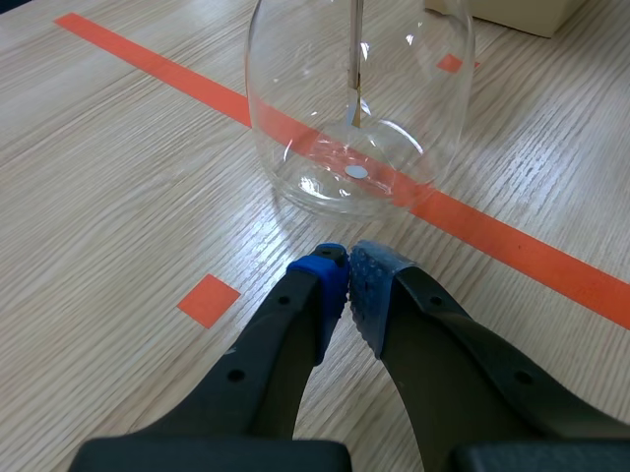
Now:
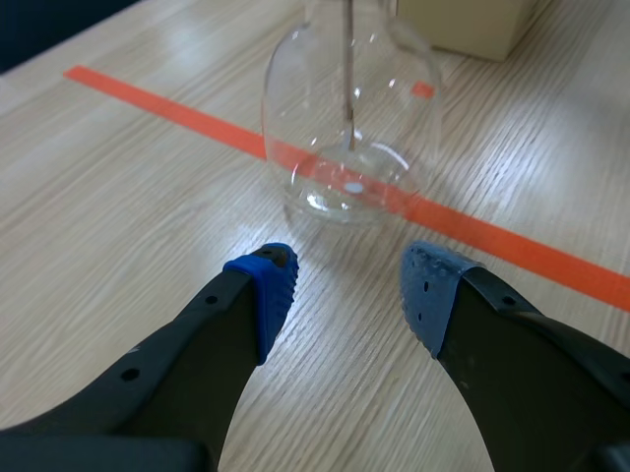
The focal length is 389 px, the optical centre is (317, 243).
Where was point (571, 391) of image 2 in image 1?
on the gripper
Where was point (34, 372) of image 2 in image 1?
out of view
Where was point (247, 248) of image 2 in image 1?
[224, 232]
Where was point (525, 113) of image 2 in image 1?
[571, 99]
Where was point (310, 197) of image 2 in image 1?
[304, 179]
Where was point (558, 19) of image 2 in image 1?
out of view
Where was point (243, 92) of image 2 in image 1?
[246, 54]
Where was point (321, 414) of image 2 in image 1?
hidden
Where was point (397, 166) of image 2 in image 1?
[410, 151]
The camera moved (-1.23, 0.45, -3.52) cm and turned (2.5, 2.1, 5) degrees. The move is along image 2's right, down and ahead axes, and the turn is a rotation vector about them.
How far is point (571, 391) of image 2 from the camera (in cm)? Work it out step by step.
In image 1: it moves with the camera, so can't triangulate
Depth by eye: about 7.5 cm
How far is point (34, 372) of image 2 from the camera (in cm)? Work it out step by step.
In image 1: out of view, so can't triangulate
Depth by eye: about 18.8 cm
